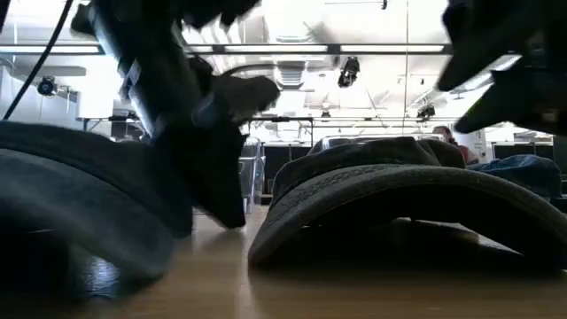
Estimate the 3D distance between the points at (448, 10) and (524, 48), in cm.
6.6
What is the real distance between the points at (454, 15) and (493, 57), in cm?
10.4
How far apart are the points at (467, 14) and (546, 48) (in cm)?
6.8
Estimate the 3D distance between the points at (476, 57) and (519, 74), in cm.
7.0
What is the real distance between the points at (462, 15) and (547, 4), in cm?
9.6
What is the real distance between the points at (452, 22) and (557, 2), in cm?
10.4
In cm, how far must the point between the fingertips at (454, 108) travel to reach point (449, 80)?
2.3
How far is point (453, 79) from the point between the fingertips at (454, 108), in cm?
2.3
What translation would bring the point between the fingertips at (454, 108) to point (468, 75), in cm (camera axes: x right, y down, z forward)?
-0.1, -1.7, -1.6
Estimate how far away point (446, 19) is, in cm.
25.3
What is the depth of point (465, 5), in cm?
23.9
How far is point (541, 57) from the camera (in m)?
0.206
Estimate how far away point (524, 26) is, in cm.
16.2
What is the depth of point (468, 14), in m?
0.242
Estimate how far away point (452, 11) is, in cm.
24.8
